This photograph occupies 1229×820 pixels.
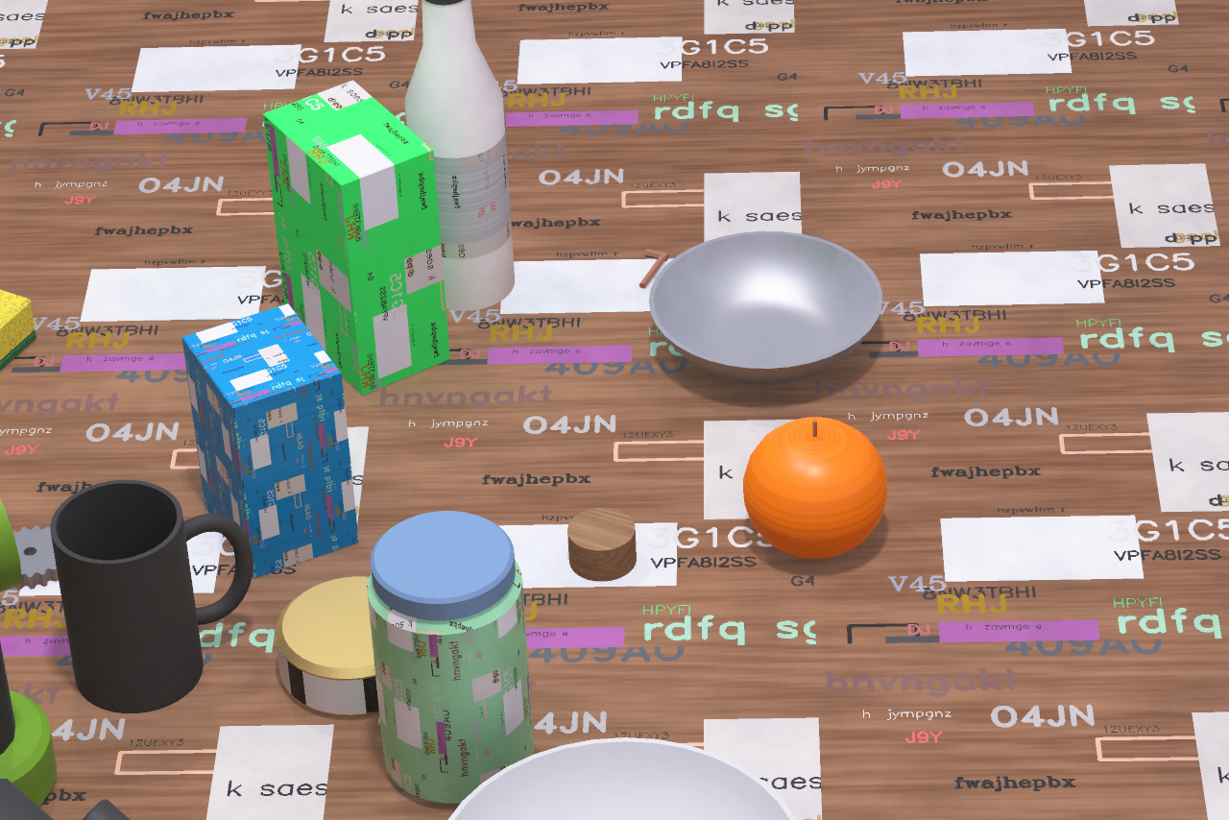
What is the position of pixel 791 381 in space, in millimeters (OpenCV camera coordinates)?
(107, -17, 2255)

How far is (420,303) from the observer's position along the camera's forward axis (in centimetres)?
226.4

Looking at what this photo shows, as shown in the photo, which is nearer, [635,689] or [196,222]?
[635,689]

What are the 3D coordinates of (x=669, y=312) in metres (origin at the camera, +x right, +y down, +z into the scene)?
(0.034, -0.060, 2.294)

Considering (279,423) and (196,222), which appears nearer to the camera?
(279,423)

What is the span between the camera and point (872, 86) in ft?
8.293

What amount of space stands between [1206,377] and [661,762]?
1.630 ft

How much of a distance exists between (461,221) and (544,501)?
0.209 metres

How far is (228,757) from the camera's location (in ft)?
6.646

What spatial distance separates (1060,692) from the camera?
204.2cm

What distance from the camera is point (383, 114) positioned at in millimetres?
2238

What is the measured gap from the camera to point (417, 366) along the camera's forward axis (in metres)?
2.289

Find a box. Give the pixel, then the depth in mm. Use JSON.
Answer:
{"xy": [358, 234], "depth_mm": 2208}

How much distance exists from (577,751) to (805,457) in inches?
9.62

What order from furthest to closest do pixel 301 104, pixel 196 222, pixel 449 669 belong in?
1. pixel 196 222
2. pixel 301 104
3. pixel 449 669

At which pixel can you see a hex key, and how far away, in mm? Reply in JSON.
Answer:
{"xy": [655, 267], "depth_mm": 2364}

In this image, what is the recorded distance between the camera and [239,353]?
6.910 feet

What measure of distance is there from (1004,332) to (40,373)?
1.948 ft

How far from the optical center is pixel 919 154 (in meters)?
2.462
